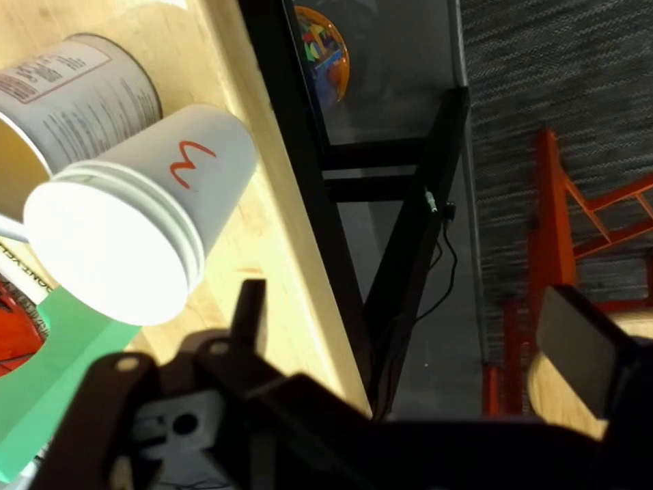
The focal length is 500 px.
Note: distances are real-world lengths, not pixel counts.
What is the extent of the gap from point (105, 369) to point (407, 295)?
1.742 feet

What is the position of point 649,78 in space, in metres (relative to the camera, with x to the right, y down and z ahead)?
(0.705, -0.364, 1.112)

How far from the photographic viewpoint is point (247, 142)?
0.928 ft

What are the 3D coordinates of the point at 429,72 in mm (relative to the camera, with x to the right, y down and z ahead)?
(258, -432, 1259)

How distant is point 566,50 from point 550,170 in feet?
0.938

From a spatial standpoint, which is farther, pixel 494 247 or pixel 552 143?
pixel 494 247

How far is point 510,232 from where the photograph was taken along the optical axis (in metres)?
1.466

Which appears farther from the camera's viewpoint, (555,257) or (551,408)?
(555,257)

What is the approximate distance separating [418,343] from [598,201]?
905mm

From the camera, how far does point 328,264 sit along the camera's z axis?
0.382 meters

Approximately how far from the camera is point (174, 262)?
0.212m

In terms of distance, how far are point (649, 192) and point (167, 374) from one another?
1393 mm

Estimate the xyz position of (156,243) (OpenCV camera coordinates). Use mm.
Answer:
(-71, -1, 208)

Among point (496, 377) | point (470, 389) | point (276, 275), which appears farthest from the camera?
point (470, 389)

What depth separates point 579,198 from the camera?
1.132 metres

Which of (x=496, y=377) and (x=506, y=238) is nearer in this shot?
(x=506, y=238)

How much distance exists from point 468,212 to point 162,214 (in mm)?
1339

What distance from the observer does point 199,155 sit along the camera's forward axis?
241mm

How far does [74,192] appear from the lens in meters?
0.199

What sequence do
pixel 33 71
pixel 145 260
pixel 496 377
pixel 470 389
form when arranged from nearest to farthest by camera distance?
1. pixel 145 260
2. pixel 33 71
3. pixel 496 377
4. pixel 470 389

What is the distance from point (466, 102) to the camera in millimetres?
1195

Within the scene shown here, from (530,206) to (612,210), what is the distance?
20.4 cm

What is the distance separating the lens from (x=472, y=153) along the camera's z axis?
4.453ft
